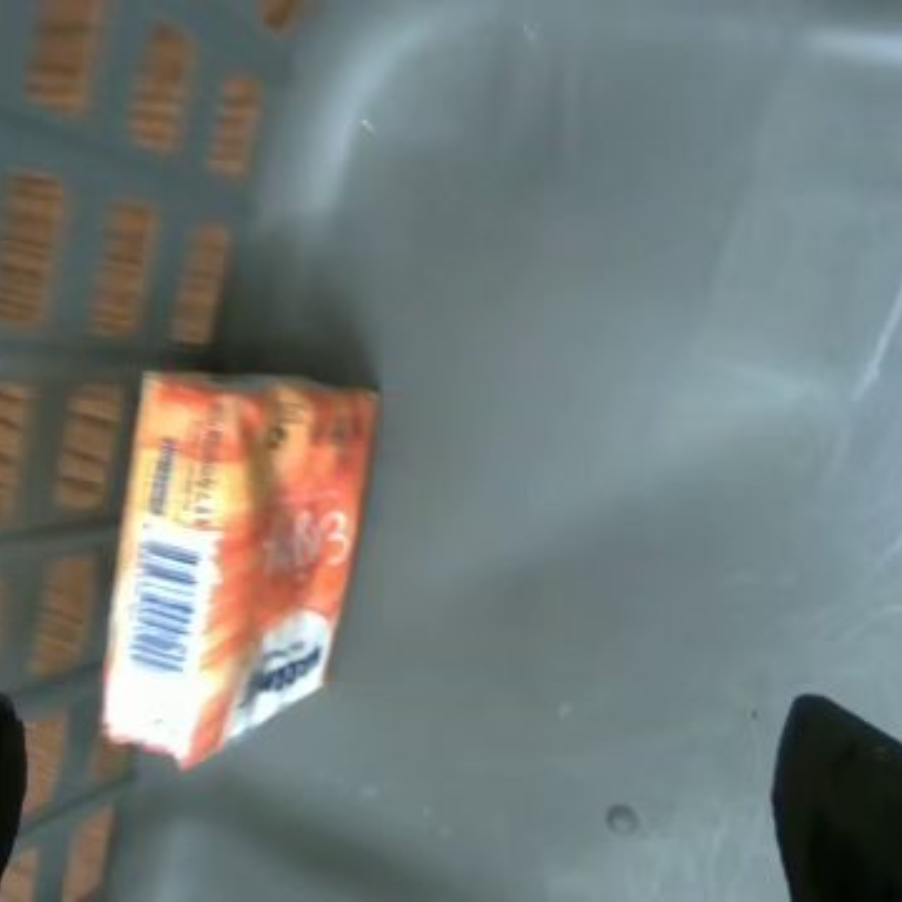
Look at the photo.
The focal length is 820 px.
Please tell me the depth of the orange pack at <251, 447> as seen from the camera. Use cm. 15.8
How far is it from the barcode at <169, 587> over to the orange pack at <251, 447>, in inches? 1.2
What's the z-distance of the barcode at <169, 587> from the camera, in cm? 15.7
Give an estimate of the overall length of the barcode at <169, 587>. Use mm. 27
